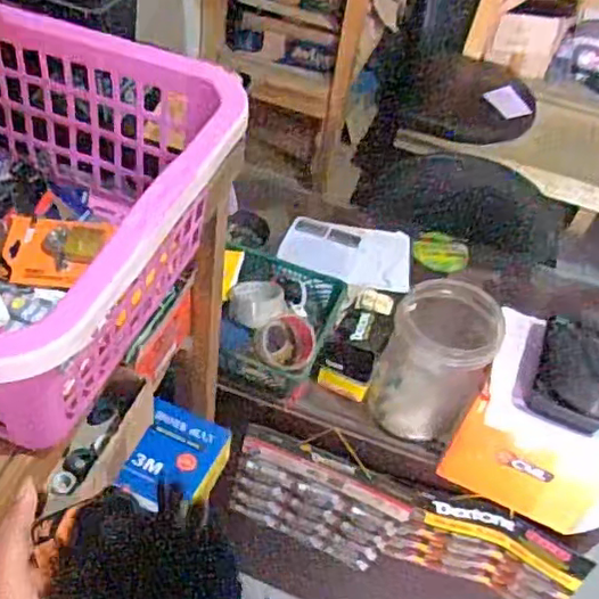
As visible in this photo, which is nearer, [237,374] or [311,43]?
[237,374]

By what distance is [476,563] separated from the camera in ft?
3.933

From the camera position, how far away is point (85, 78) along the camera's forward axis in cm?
56.2

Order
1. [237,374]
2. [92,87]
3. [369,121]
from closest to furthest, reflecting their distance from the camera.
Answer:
1. [92,87]
2. [237,374]
3. [369,121]

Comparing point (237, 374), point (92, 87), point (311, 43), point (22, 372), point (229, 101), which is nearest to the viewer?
point (22, 372)

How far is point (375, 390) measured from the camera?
106.0 cm

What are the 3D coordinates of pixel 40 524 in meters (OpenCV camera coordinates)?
(-0.155, 0.135, 0.377)

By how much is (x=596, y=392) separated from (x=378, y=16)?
4.159 ft

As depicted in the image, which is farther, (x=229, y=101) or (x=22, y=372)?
(x=229, y=101)

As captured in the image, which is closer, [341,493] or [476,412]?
[476,412]

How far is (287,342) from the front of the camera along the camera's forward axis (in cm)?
106.6

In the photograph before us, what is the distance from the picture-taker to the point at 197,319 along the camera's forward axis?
899 mm

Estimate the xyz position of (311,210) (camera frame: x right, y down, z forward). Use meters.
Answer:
(0.024, -0.226, 1.894)

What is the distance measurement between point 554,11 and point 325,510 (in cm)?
194.7

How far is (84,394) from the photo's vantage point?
45.1cm

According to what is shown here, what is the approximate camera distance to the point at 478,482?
1.010 meters

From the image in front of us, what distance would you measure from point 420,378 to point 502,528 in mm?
292

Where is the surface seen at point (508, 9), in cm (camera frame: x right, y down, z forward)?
(66.2, -91.4, 247.9)

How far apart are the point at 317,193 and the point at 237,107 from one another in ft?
4.553

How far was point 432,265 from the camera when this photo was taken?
1.373 meters

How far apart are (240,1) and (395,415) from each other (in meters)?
1.050

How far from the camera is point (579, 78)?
2.665m

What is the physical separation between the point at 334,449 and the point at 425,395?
7.21 inches
